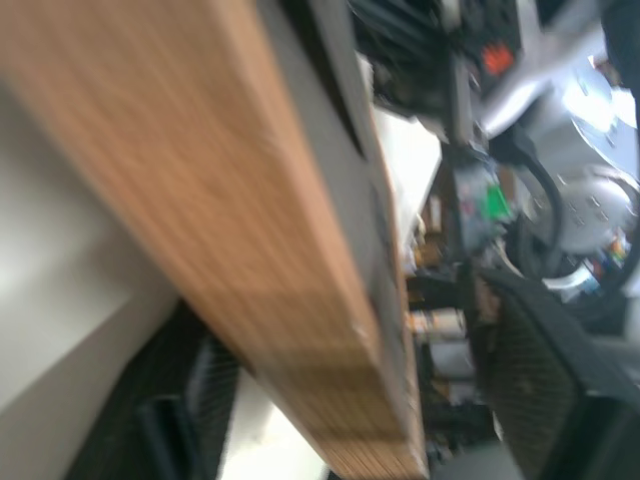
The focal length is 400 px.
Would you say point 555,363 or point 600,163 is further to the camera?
point 600,163

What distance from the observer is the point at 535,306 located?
0.237ft

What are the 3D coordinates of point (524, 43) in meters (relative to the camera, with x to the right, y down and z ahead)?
(0.073, -0.070, 0.140)

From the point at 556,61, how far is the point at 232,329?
0.501ft

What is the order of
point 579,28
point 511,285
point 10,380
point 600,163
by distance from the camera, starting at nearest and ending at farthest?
point 10,380 < point 511,285 < point 579,28 < point 600,163

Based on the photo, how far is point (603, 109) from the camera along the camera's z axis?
188 millimetres

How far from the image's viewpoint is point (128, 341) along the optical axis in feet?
0.221

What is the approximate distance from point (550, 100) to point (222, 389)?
189mm

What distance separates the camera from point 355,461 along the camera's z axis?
87mm

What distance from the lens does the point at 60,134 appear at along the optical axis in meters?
0.052

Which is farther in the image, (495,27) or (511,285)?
(495,27)

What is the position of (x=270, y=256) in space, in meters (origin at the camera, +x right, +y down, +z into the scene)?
(-0.007, 0.002, 0.053)

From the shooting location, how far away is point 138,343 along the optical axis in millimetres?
69

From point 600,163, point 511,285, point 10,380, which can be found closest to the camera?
point 10,380

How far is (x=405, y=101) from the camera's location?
6.44 inches

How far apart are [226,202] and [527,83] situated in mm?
147

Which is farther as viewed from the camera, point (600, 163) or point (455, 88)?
point (600, 163)

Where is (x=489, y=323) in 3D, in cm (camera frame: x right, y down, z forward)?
(3.4, 1.7, 7.9)

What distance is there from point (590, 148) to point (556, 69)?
0.222 feet

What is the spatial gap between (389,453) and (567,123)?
7.17 inches

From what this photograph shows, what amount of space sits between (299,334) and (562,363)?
4.1cm

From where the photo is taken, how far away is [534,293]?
0.249ft

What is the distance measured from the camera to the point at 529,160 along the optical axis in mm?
200
